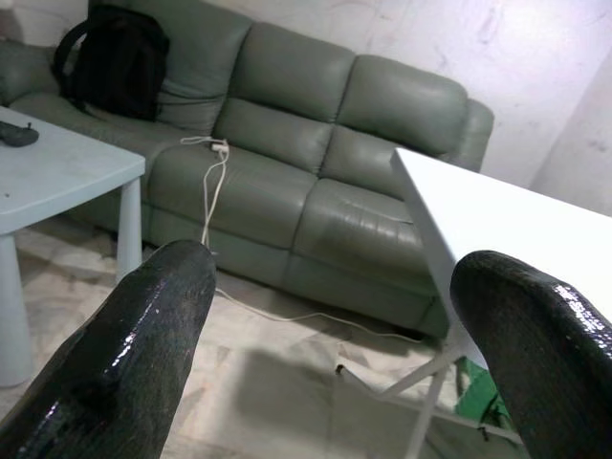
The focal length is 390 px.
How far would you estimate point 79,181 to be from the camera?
87.8cm

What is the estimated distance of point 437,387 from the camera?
0.82 m

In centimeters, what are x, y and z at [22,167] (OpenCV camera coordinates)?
(-65.0, -13.7, 85.9)

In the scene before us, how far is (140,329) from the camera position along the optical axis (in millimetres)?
62

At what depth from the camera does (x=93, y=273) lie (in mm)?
1249

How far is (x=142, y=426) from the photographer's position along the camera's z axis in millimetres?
63

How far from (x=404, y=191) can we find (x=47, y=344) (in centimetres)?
96.0

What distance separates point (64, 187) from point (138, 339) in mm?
943

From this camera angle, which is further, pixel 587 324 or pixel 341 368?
pixel 341 368

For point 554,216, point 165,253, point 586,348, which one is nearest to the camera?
point 586,348

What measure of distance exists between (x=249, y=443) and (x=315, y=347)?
0.39 meters

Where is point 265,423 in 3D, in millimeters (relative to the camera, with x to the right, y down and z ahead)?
(-118, 482, 960)

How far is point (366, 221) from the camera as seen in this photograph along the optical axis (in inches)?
48.83

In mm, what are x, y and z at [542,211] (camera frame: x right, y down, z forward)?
(490, -37, 825)

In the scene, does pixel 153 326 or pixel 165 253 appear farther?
pixel 165 253

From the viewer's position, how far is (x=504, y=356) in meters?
0.08

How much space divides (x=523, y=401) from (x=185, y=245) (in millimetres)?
80

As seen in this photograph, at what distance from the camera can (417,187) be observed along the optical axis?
691 mm

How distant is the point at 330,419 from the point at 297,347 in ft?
0.83

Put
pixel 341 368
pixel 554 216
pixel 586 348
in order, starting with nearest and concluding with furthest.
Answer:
1. pixel 586 348
2. pixel 554 216
3. pixel 341 368

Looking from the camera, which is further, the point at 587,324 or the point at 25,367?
the point at 25,367

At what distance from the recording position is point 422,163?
0.86 metres

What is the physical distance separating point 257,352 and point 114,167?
649 millimetres
